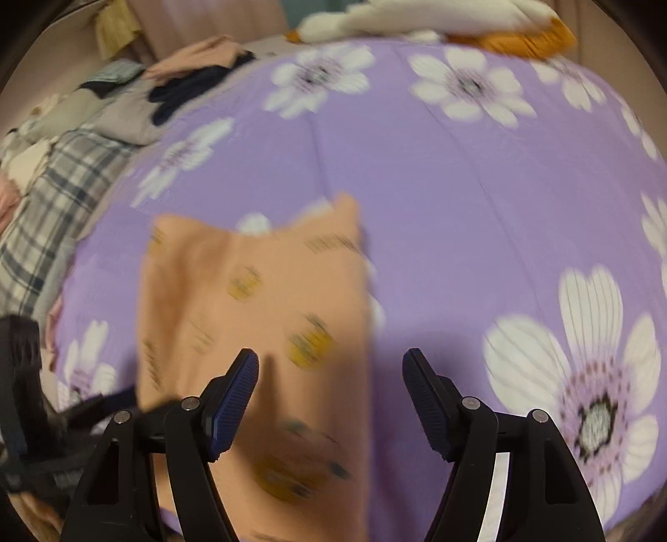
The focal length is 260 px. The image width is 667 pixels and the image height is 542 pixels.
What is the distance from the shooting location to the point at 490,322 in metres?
0.147

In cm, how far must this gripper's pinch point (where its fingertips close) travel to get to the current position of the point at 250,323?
4.9

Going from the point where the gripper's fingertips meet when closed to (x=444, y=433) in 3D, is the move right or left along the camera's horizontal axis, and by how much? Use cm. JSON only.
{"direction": "right", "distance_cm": 3.1}

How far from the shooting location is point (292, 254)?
0.488 ft

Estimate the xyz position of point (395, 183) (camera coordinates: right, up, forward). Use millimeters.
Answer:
(59, 97, 225)

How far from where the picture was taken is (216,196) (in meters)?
0.291

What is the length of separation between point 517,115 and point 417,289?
0.357 metres

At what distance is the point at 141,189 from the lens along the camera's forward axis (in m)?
0.398

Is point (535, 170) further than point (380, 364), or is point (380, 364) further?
point (535, 170)

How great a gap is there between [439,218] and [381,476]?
193 millimetres

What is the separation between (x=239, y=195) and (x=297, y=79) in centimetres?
32.7

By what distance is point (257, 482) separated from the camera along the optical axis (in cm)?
9.5

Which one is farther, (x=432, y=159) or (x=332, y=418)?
(x=432, y=159)

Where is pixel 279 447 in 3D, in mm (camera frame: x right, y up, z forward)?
(-25, -76, 102)

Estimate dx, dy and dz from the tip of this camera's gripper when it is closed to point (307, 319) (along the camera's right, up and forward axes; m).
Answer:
(-0.014, 0.020, -0.003)

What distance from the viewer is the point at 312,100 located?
360 millimetres

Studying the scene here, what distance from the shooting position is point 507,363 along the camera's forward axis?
0.132 meters

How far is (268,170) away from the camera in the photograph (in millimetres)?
286

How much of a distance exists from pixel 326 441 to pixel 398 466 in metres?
0.055

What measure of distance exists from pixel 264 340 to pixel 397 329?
0.084 meters

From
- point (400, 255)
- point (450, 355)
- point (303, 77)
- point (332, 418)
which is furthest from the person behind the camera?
point (303, 77)

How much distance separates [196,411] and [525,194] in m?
0.292

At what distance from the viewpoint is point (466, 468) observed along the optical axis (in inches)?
1.66

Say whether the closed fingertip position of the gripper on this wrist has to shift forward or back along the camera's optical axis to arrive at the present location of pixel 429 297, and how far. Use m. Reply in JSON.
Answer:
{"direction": "forward", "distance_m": 0.037}

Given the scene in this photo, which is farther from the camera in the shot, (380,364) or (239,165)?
(239,165)

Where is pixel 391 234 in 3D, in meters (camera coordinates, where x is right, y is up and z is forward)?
(0.046, 0.041, 0.197)

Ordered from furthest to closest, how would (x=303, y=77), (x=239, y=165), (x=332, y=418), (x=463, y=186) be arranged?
(x=303, y=77) > (x=239, y=165) > (x=463, y=186) > (x=332, y=418)
